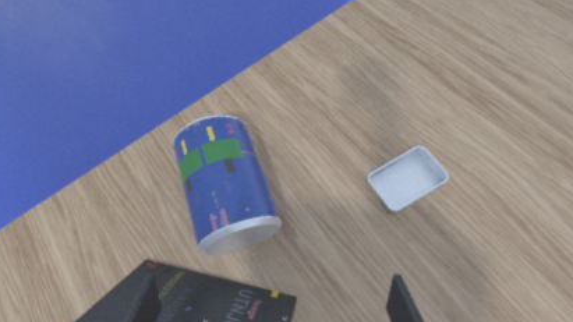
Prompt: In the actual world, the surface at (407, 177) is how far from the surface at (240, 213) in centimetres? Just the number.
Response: 18

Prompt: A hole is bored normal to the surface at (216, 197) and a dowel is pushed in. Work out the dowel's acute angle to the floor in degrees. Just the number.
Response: 83

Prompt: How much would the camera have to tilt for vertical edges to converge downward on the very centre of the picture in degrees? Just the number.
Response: 26

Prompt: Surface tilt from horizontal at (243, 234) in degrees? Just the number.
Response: 89

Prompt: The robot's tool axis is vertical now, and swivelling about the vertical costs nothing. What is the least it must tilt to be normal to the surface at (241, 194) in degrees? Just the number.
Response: 24

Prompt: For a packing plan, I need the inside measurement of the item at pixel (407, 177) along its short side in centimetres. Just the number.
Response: 4

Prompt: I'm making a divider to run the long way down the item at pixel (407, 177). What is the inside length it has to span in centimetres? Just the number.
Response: 6

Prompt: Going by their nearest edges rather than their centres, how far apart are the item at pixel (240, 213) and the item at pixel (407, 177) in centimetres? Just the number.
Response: 9

